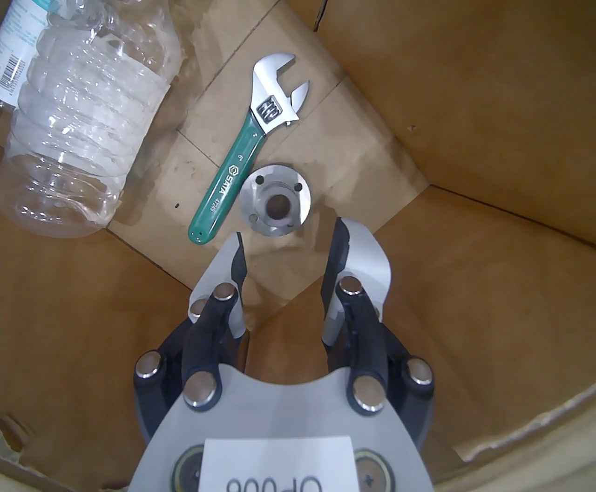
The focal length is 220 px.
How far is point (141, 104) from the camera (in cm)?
12.8
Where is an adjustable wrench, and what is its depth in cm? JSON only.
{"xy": [241, 173], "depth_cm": 16.0}
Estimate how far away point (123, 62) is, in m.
0.114
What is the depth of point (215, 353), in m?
0.065
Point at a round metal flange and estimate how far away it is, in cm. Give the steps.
Position in the image: (274, 200)
Edges: (241, 212), (309, 188)
Apparent size = √((309 − 241)² + (212 − 188)²) = 72 px
Physical size ≈ 5.6 cm
Depth = focal length × physical size / apparent size = 220 × 5.6 / 72 = 17.1 cm
